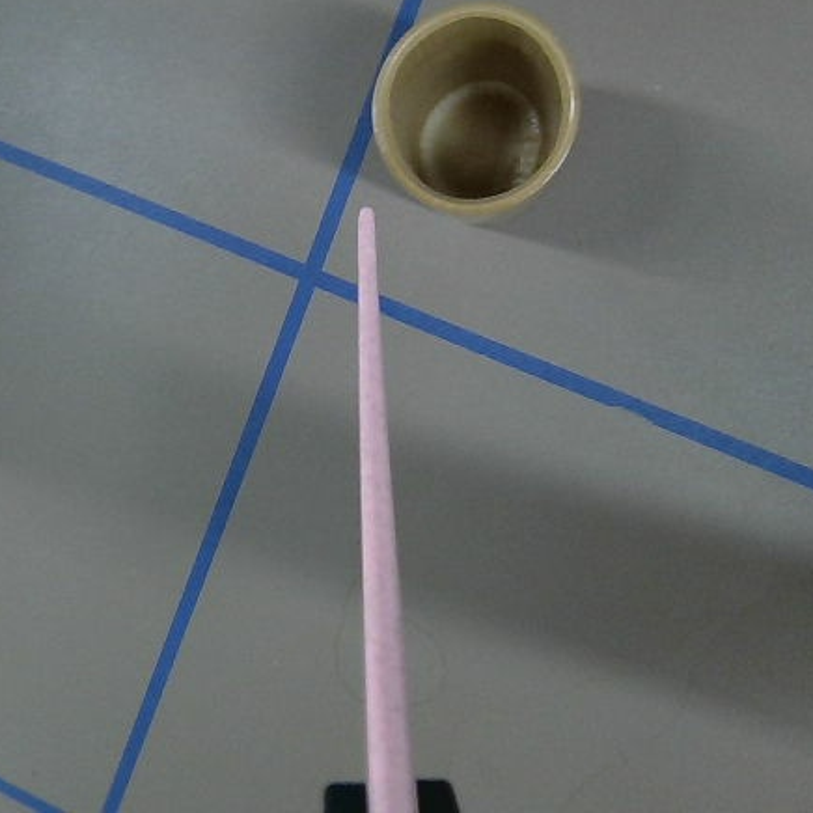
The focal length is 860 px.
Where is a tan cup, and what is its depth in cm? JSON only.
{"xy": [474, 94], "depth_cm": 45.6}
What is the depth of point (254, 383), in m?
0.503
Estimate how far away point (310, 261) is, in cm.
48.7
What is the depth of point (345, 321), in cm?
48.8
